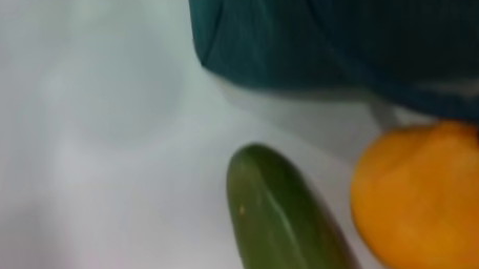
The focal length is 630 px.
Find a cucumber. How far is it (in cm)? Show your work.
Pixel: (294, 249)
Edge pixels: (237, 239), (326, 211)
Size in the image = sqrt((326 - 237)^2 + (239 - 211)^2) = 93 px
Actual size ≈ 4.2 cm
Depth = focal length * actual size / size in the image = 630 * 4.2 / 93 = 28.5 cm
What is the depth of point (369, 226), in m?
0.263
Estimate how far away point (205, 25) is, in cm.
33.8
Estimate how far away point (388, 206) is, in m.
0.256
